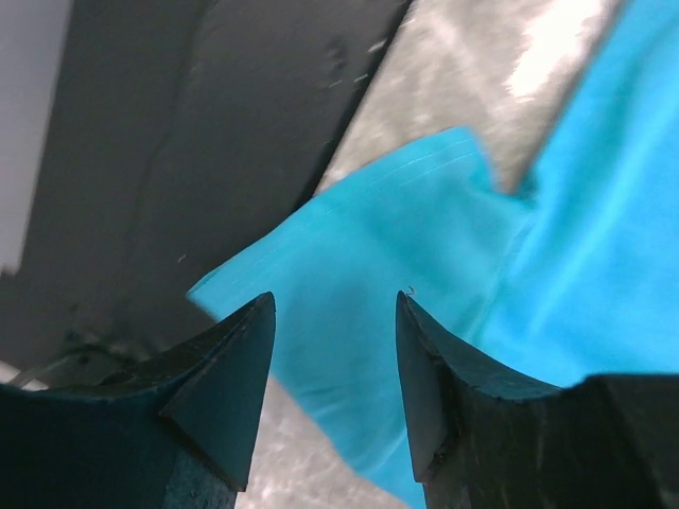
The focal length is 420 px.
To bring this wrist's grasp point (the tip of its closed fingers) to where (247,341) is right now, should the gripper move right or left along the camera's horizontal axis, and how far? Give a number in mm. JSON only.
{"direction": "left", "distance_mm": 21}

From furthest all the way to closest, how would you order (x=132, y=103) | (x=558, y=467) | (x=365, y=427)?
(x=365, y=427)
(x=132, y=103)
(x=558, y=467)

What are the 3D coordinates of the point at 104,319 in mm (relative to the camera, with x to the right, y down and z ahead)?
(-130, 36, 220)

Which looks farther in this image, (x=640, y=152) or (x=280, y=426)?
(x=280, y=426)

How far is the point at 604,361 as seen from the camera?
196mm

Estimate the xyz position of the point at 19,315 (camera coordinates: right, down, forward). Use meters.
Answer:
(-0.180, 0.035, 0.226)

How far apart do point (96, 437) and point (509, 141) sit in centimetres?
16.6

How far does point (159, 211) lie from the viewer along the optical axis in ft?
0.636

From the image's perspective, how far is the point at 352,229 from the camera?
0.604ft

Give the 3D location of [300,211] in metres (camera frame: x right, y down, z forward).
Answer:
(-0.021, -0.018, 0.184)

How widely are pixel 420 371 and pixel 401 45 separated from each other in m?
0.125

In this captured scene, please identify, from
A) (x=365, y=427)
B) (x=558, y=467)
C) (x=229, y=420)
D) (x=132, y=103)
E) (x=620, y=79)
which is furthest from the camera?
(x=365, y=427)

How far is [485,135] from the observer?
6.62 inches

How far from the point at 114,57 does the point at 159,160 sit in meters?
0.044

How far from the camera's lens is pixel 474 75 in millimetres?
161

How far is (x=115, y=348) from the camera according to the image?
0.228m

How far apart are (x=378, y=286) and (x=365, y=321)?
0.020 m

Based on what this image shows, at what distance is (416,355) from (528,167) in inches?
4.30

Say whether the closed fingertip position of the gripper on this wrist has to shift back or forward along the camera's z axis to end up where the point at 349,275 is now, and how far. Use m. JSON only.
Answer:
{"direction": "forward", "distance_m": 0.045}

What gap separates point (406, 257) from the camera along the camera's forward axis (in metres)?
0.184

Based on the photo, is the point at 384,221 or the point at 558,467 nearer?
the point at 558,467

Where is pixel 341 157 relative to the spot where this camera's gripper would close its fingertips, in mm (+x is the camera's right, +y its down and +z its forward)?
(2, -59, 29)

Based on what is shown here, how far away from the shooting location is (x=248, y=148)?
0.179 metres

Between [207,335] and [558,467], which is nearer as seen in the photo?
[558,467]

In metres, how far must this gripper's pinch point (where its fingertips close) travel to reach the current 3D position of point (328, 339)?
0.065

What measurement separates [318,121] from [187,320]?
4.81 inches

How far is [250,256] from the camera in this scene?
0.641 ft
